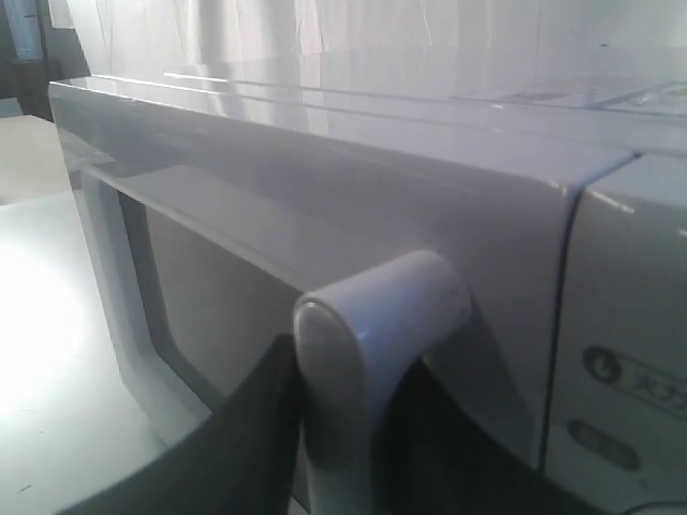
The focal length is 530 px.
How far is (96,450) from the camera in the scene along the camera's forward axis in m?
0.367

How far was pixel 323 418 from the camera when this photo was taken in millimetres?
96

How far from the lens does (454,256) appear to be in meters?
0.101

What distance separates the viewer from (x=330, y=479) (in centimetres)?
10.1

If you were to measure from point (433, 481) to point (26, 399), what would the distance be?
0.455 metres

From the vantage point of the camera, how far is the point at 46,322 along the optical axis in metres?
0.535

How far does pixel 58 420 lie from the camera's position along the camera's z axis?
400mm

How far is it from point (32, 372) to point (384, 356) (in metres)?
0.470

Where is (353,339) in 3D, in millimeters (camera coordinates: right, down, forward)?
(2, 17, 85)

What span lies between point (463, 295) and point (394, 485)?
0.122 ft

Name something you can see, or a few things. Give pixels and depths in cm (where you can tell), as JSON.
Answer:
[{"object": "handle", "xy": [369, 342], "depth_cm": 8.6}, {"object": "control panel", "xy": [628, 354]}]

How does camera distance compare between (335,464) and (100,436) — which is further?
(100,436)

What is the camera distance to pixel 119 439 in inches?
14.73

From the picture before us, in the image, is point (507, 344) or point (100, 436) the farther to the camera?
point (100, 436)

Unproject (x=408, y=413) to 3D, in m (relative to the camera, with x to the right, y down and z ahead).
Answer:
(0.011, 0.030, 0.088)

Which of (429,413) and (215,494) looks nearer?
(215,494)

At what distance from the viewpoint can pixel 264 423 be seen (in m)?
0.080
